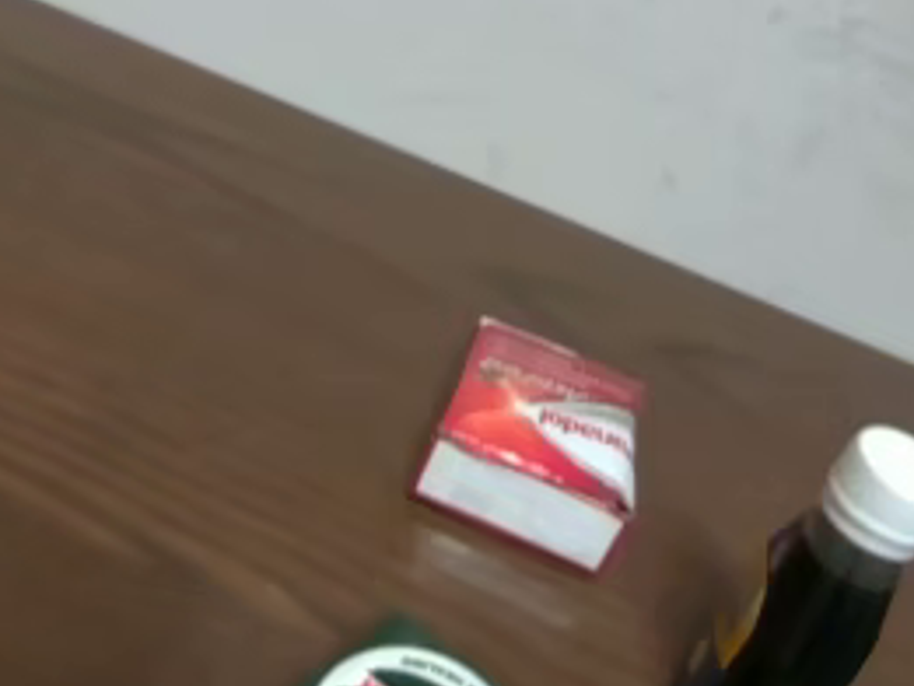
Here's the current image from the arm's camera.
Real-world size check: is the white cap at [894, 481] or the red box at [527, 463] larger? The red box.
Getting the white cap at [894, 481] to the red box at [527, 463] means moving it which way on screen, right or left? Left.
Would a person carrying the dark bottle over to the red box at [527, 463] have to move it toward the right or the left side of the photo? Left.
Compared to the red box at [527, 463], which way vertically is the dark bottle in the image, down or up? Down.
